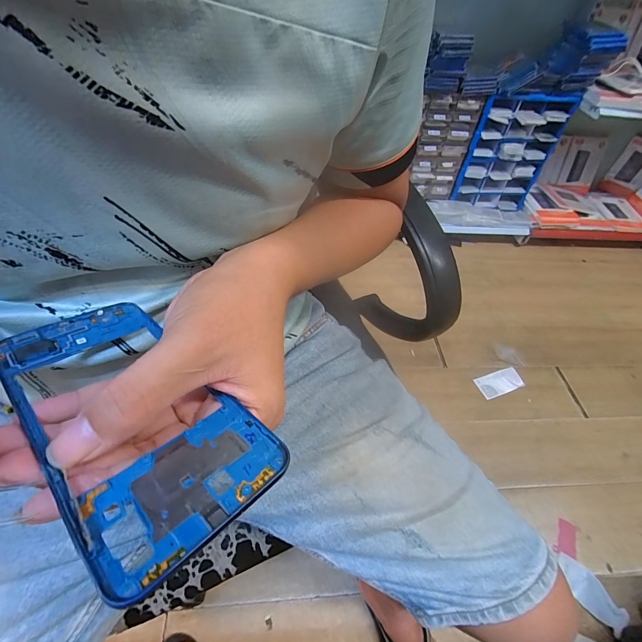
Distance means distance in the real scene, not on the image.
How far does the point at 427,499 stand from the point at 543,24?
1.77 meters

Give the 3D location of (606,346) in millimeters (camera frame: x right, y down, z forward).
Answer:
(1009, 91, 1210)

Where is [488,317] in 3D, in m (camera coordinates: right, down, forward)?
(0.641, -0.014, 1.313)

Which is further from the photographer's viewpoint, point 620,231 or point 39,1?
point 620,231

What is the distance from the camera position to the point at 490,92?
4.161 feet

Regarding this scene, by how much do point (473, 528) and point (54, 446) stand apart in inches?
13.62

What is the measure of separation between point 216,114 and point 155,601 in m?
0.47

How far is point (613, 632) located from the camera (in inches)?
27.76

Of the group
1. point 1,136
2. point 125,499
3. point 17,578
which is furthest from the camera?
point 17,578

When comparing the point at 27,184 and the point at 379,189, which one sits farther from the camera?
the point at 379,189

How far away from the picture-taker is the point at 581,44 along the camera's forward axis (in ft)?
4.07

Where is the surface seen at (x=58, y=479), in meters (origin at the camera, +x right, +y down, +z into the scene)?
(-0.099, 0.059, 0.129)

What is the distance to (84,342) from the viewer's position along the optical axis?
7.64 inches

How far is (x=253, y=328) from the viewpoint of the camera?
0.562ft

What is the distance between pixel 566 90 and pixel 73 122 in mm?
1695

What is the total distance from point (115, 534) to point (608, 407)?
1.35 meters

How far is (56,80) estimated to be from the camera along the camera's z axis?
0.498 ft

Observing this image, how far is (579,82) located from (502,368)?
109.0 cm

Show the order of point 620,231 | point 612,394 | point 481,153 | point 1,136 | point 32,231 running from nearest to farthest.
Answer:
point 1,136 < point 32,231 < point 612,394 < point 481,153 < point 620,231

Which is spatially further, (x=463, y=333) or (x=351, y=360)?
(x=463, y=333)

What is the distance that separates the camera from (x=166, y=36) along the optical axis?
0.16m

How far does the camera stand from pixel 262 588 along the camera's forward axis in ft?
2.40

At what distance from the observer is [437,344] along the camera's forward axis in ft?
3.97
